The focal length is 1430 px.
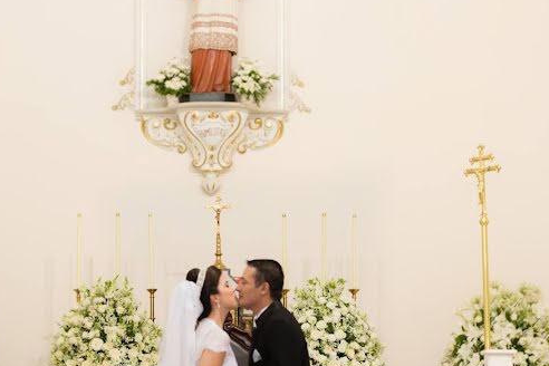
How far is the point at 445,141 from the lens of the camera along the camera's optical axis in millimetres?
10863

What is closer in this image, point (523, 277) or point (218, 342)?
point (218, 342)

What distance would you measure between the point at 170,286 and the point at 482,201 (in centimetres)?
258

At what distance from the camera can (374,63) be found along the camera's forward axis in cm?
1092

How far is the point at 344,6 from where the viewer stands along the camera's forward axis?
36.0 feet

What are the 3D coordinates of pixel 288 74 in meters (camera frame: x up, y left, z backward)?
(0.83, -0.11, -10.86)

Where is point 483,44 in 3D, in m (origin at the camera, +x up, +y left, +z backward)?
(1.06, -1.60, -10.98)

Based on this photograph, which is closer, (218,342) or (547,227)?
(218,342)

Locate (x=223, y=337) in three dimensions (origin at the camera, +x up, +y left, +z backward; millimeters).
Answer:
(-782, 258, -7253)

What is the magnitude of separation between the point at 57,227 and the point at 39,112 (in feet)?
2.90

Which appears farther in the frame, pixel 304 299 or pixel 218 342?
pixel 304 299

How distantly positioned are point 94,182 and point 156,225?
573 mm

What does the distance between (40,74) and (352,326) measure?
3.11 meters

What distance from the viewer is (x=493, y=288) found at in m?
10.1

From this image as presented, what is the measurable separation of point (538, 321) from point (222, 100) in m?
2.73

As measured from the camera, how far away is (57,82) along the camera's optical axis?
35.2ft

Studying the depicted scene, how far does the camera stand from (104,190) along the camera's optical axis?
35.0 ft

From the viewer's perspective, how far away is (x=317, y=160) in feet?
35.5

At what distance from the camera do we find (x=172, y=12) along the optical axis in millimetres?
10883

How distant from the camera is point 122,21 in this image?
10.8 meters

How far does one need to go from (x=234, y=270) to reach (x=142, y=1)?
2180mm
